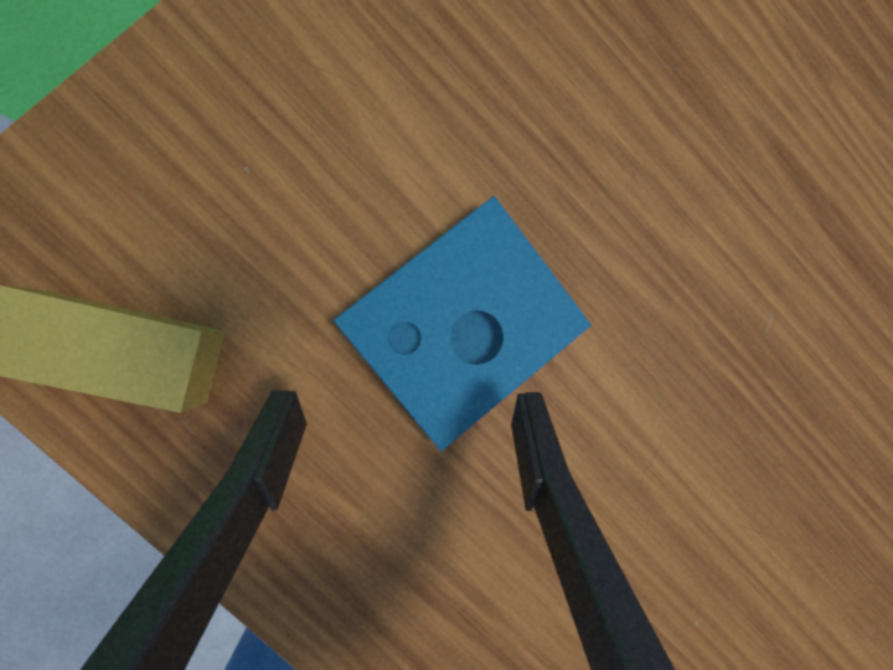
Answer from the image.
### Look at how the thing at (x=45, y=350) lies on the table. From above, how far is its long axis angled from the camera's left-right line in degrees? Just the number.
14

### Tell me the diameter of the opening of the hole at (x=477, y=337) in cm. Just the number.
2.3

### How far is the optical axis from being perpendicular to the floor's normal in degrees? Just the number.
83

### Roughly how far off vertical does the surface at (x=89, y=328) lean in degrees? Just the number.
90

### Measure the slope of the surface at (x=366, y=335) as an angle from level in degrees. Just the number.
0

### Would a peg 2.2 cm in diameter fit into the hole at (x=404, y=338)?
No

